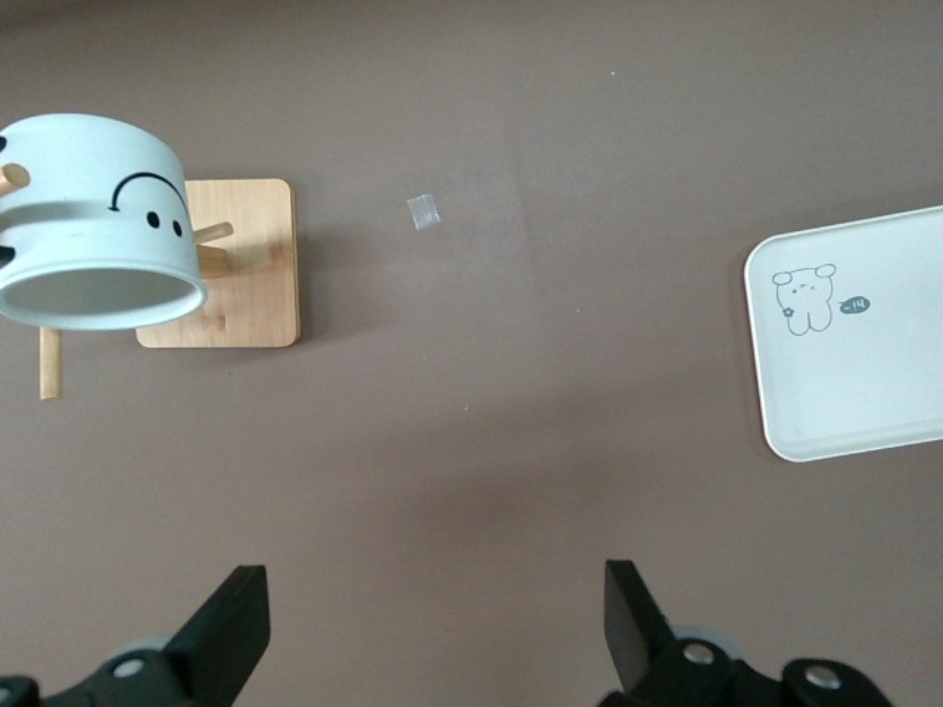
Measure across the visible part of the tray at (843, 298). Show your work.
Physical span ≈ 21.8 cm
Opposite edges: (841, 226), (869, 450)
Apparent span = √((869 - 841)² + (450 - 226)²) = 226 px
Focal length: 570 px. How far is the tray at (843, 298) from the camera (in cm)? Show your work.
Depth = focal length × physical span / apparent span = 570 × 21.8 / 226 = 55.0 cm
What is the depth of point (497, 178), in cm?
53.8
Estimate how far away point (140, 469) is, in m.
0.58
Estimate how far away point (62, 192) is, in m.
0.27
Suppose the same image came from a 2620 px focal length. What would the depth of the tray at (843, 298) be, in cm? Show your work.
Depth = focal length × physical span / apparent span = 2620 × 21.8 / 226 = 252.7 cm
